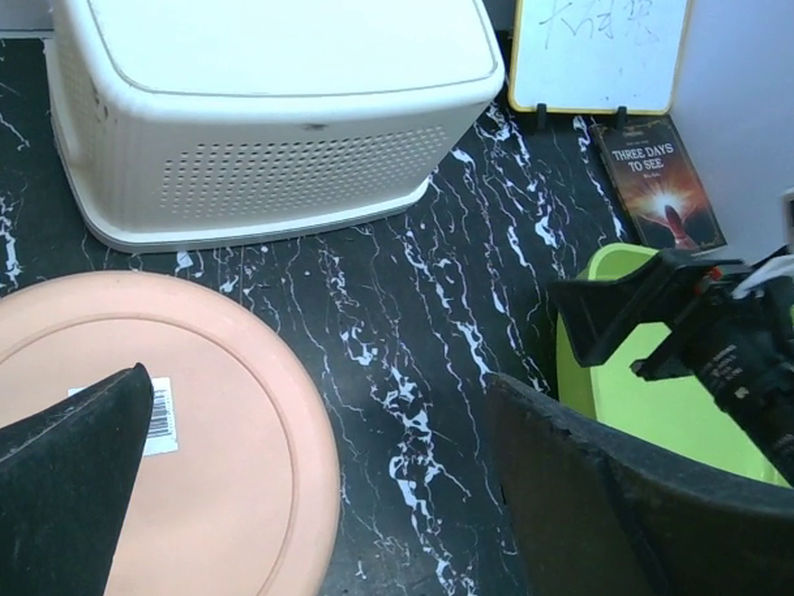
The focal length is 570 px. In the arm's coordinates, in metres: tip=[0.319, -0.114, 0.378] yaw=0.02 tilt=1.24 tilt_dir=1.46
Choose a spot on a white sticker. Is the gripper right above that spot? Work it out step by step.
White sticker: at (161, 442)
Where the gripper would land: (224, 436)
Gap right in the image: about -0.028 m
Gap up in the image: about -0.003 m
Image right, in the arm's axes = (cos(yaw), sin(yaw)) = (cos(0.02), sin(0.02)) = (1.000, 0.020)
Image up, in the arm's axes = (-sin(yaw), cos(yaw)) = (-0.020, 1.000)
Move = gap right * image right + gap up * image up = -0.028 * (1.000, 0.020) + (-0.003) * (-0.020, 1.000) = (-0.028, -0.004) m
Target = tip + move = (0.319, -0.114) + (-0.028, -0.004) = (0.291, -0.118) m
Distance to move = sqrt((-0.028)^2 + (-0.004)^2) = 0.028 m
Lined up (within 0.02 m)? 0.028 >= 0.02, so no
